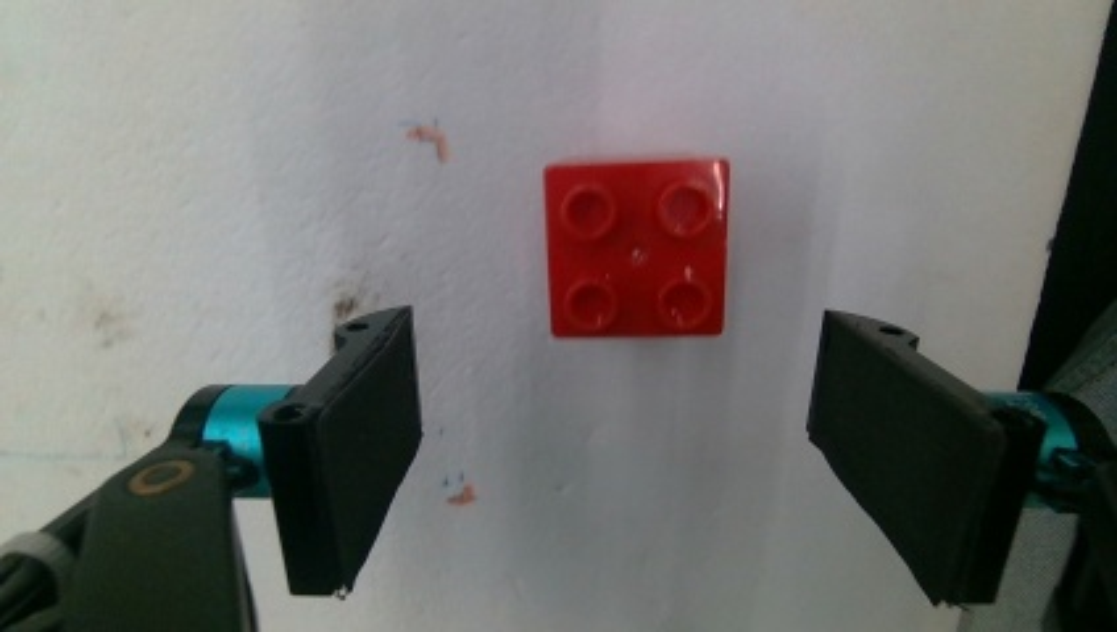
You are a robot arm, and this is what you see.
Q1. Can I get the width of the small red four-stud brick?
A1. Approximately 30 mm

Q2. What's the camera depth reading for the small red four-stud brick?
A2. Approximately 98 mm

